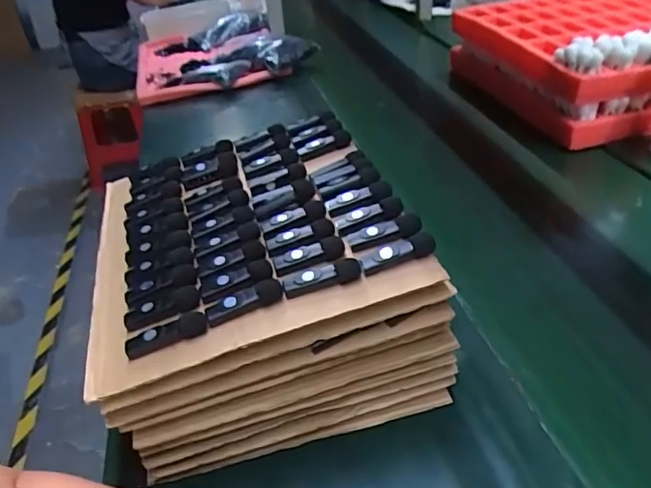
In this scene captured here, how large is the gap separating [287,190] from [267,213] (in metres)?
0.034

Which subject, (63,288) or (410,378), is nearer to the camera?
(410,378)

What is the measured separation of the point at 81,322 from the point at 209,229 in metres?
1.354

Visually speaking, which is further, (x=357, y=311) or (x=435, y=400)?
(x=435, y=400)

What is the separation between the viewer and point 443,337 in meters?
0.473

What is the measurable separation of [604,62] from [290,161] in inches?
22.09

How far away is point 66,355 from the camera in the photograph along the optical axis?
1.556 meters

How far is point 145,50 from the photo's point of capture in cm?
159.2

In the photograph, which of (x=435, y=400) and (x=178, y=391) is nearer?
(x=178, y=391)

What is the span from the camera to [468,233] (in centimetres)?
76.9

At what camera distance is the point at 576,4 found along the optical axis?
3.804ft

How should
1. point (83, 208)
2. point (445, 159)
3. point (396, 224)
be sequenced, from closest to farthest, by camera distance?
1. point (396, 224)
2. point (445, 159)
3. point (83, 208)

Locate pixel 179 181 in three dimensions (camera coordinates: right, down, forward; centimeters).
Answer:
(-16.7, -7.2, 60.5)

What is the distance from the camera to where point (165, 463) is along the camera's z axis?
46.6 cm

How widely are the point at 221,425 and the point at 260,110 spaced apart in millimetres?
905

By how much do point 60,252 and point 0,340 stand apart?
382 mm

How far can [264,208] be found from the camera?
52.5cm

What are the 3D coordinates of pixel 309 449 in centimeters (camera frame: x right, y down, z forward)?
(-1.5, 19.4, 49.8)

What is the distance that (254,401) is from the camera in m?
0.453

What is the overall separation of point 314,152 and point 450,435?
331 millimetres

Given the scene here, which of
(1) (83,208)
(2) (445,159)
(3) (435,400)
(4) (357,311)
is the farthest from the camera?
(1) (83,208)

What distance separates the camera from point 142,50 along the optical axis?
1.578m

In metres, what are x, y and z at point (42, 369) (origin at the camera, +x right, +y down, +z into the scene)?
(-0.824, 0.366, 1.533)
